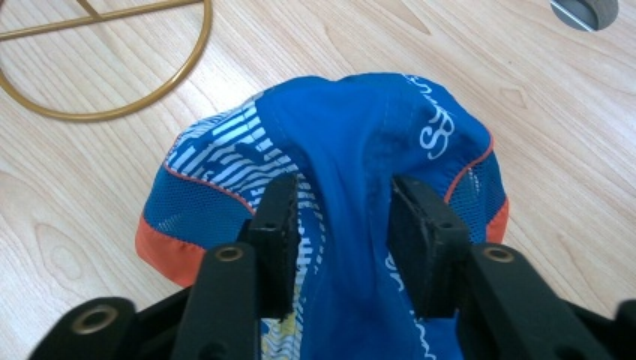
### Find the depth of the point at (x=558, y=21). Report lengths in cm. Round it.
approx. 24 centimetres

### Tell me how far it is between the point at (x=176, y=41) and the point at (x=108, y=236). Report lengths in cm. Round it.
approx. 14 centimetres

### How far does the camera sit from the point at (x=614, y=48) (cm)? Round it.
approx. 24 centimetres

